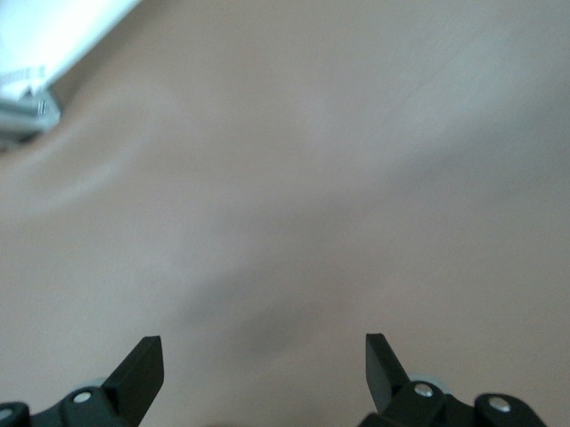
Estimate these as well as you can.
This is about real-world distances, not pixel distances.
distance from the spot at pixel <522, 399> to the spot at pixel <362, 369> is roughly 12.2 cm
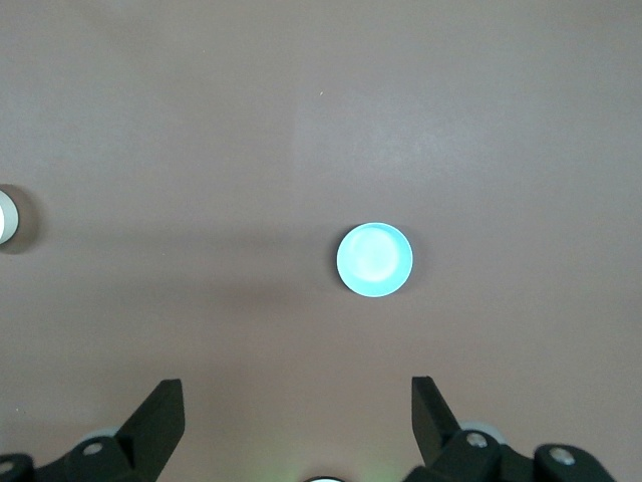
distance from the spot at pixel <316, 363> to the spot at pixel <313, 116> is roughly 42.2 cm
